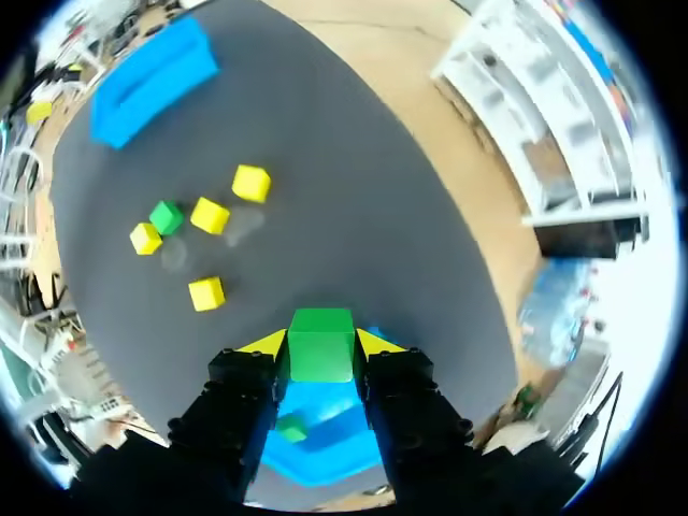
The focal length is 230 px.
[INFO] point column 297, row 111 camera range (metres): 0.253
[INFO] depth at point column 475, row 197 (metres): 1.044
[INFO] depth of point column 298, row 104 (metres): 0.253
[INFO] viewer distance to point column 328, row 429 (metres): 0.259
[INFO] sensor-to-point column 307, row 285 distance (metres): 0.258
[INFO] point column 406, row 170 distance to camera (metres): 0.262
